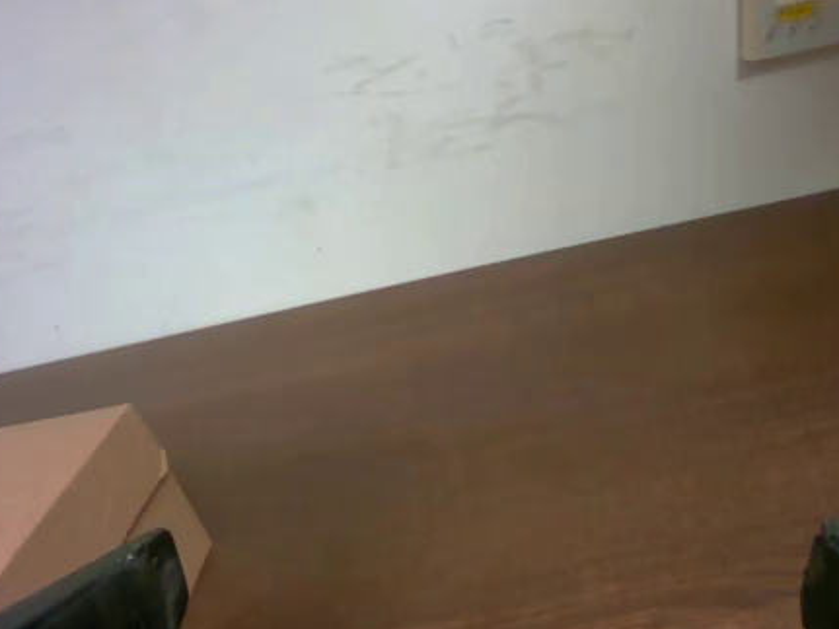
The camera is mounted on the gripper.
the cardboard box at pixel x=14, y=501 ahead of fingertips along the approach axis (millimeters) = 124
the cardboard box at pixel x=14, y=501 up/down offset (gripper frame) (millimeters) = down 93
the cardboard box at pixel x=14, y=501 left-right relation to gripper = left
